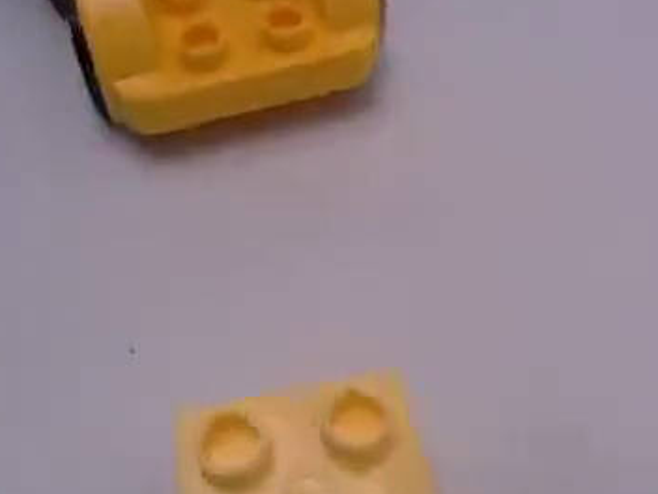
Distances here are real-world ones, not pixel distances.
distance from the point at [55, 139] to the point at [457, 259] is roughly 9 cm
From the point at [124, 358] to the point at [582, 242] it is 9 cm.
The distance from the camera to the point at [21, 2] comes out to 19 cm.
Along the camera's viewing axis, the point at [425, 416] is 12 cm out.
